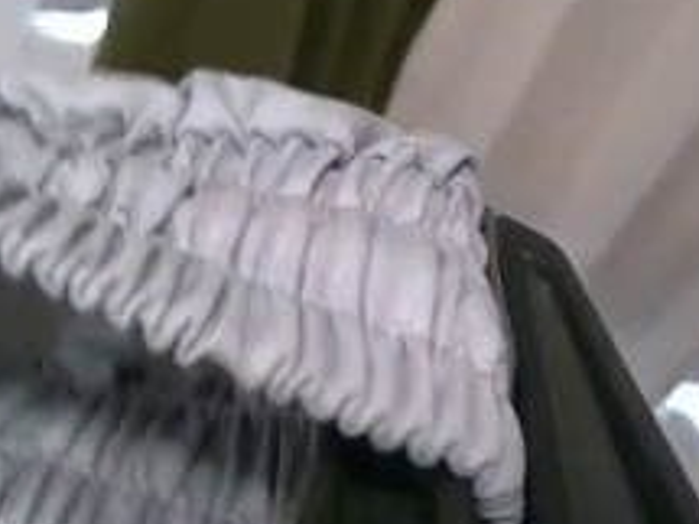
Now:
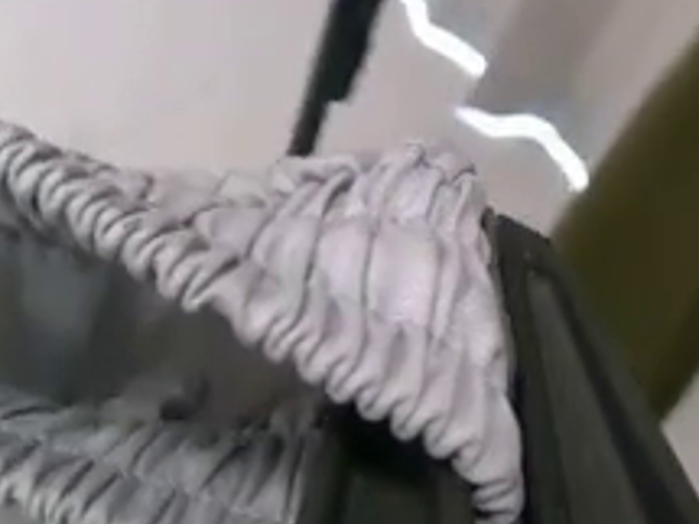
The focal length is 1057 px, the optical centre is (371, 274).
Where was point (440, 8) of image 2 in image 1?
out of view
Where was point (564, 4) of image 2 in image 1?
out of view
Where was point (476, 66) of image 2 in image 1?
out of view
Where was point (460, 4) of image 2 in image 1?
out of view
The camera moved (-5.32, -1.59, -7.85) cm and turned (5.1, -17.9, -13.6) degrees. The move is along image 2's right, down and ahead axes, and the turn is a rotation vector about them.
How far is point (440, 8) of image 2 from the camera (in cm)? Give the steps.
In image 1: out of view, so can't triangulate
Depth ≈ 175.1 cm
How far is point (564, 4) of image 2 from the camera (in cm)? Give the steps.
In image 1: out of view, so can't triangulate
Depth ≈ 152.7 cm
